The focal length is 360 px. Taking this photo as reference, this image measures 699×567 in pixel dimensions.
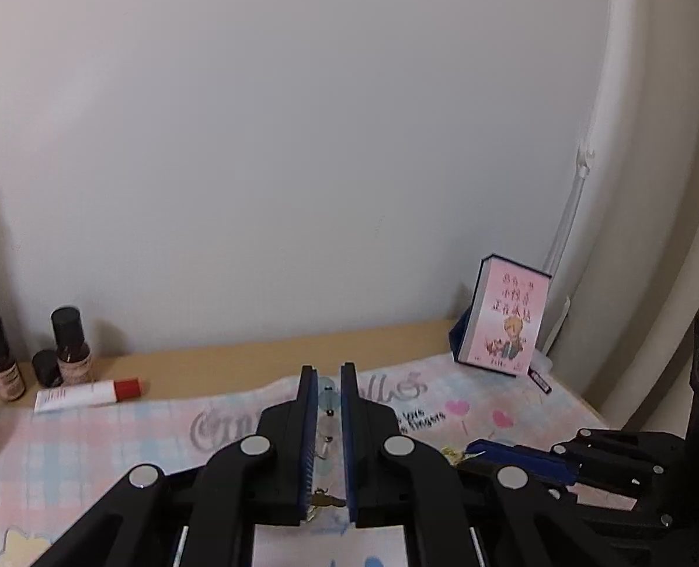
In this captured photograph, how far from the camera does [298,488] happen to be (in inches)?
2.72

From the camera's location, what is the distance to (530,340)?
459 millimetres

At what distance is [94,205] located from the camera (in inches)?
10.47

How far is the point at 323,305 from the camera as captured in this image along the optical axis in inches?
18.39

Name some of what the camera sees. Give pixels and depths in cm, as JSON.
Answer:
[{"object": "tube", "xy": [87, 394], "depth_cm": 25.5}, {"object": "desk", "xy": [233, 361], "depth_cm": 38.3}]

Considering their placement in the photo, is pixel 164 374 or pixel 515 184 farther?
pixel 515 184

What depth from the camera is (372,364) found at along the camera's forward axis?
0.443 metres

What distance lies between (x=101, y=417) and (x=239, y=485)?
285 millimetres

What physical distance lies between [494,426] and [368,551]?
229 millimetres

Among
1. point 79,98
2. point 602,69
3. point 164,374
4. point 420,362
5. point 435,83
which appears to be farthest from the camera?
point 602,69

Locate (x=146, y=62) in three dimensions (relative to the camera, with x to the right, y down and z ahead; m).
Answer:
(-0.173, -0.194, 0.232)

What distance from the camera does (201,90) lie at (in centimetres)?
27.2

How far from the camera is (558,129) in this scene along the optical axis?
0.563m

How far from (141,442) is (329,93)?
0.379 metres

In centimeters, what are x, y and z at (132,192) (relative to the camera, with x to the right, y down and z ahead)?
(-19.9, -8.6, 28.2)

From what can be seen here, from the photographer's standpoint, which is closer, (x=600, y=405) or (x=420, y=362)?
(x=420, y=362)

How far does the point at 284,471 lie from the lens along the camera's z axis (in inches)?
2.88

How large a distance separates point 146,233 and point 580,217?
0.798m
